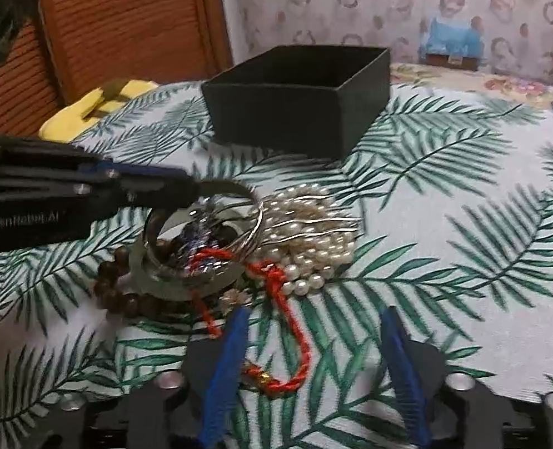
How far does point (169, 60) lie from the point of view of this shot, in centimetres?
Depth: 116.2 centimetres.

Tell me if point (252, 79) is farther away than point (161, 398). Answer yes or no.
Yes

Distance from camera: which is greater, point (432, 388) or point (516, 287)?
I think point (516, 287).

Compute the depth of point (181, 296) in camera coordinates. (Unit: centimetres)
It's 15.6 centimetres away.

